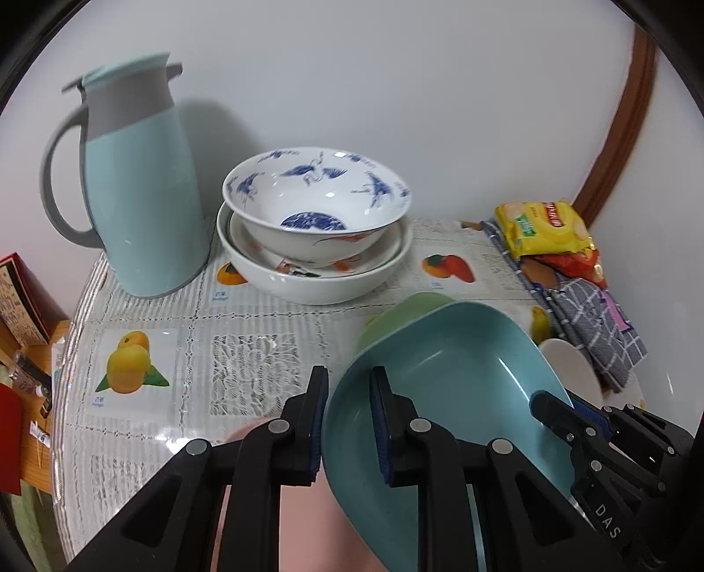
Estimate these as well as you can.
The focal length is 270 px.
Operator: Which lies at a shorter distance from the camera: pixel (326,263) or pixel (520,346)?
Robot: pixel (520,346)
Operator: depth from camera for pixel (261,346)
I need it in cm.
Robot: 22.7 cm
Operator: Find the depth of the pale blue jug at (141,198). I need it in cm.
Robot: 16.2 cm
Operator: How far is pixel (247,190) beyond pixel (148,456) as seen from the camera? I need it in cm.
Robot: 10.2 cm
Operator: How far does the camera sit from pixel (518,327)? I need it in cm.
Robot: 14.2 cm
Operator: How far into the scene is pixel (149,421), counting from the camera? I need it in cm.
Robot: 16.3 cm
